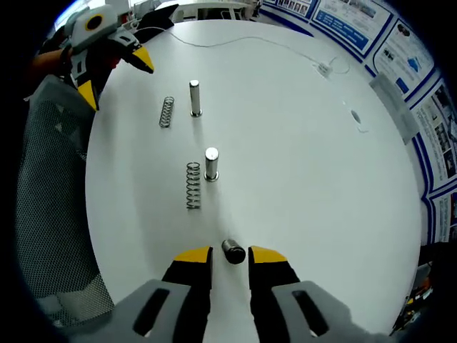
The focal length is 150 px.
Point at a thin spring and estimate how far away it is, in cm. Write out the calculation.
Position in the image: (193, 176)
Endpoints: (193, 161), (193, 209)
Apparent span = 209 - 161 = 48 px
Physical span ≈ 5.6 cm
Depth = focal length · physical span / apparent span = 150 · 5.6 / 48 = 17.5 cm
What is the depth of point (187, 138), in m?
0.19
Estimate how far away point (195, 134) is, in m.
0.19
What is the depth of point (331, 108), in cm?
26.0
